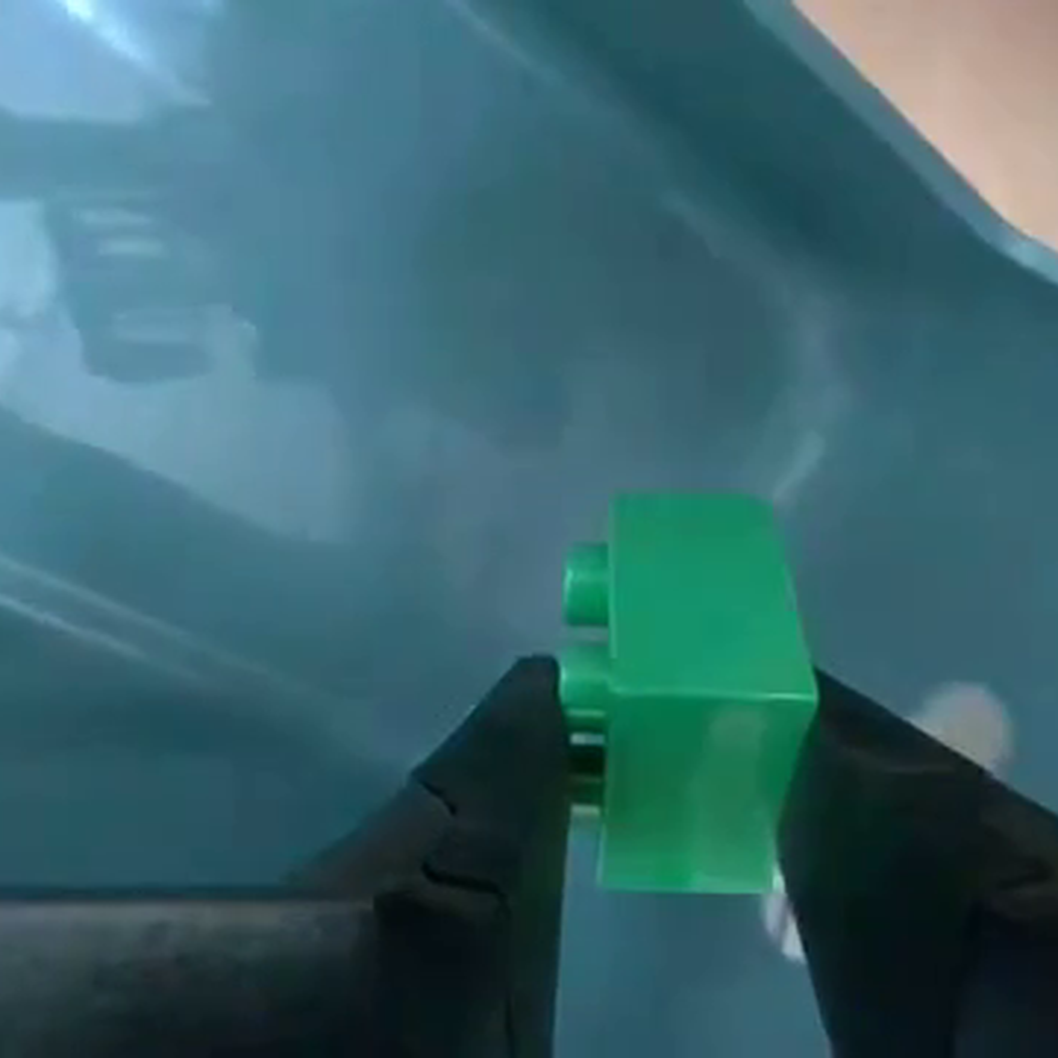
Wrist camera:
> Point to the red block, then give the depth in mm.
I can't tell, because I don't see any red block.
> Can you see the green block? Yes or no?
yes
